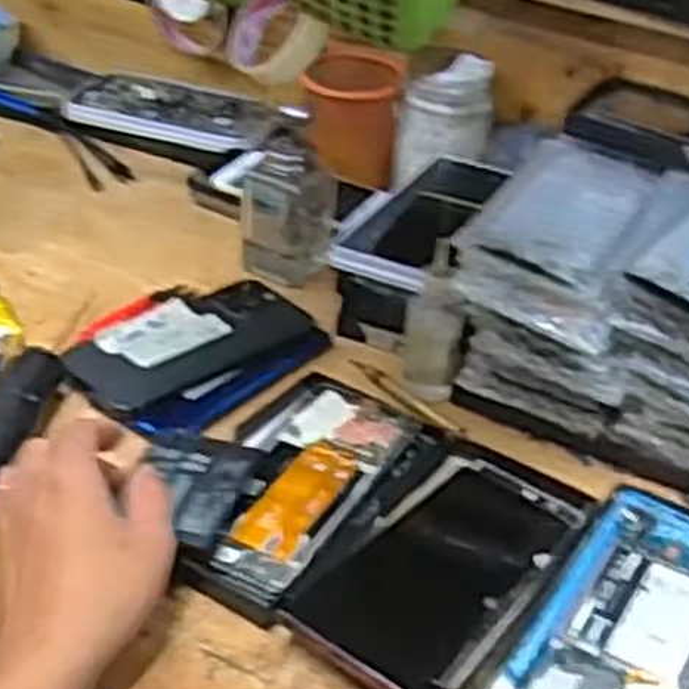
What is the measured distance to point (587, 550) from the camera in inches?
22.54

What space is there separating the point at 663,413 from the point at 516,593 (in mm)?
148

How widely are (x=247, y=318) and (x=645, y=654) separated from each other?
0.339 metres

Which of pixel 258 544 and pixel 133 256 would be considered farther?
pixel 133 256

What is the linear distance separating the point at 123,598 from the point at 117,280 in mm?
335

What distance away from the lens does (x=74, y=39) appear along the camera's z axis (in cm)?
104.8

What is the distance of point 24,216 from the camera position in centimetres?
84.6

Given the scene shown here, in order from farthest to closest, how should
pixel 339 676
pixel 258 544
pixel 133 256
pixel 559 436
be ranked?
pixel 133 256, pixel 559 436, pixel 258 544, pixel 339 676

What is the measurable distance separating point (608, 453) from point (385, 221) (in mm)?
218

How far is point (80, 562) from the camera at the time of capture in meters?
0.485

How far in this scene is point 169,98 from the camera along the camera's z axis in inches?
37.29

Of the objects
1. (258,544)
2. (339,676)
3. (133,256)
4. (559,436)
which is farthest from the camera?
(133,256)

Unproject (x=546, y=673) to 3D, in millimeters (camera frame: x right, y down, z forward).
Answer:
(93, 152, 498)

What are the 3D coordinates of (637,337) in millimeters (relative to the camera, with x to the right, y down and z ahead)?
(163, -3, 604)

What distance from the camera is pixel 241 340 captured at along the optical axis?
2.317 ft

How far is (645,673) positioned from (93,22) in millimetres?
799

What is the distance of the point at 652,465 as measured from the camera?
636 millimetres

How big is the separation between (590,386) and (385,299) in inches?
6.05

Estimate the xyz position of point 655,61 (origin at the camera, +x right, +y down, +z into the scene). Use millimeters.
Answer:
(232, -210, 815)

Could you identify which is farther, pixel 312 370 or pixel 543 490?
pixel 312 370

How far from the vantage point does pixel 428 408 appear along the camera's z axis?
678 millimetres

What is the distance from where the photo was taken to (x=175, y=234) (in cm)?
83.6

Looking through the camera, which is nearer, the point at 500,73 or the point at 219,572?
the point at 219,572
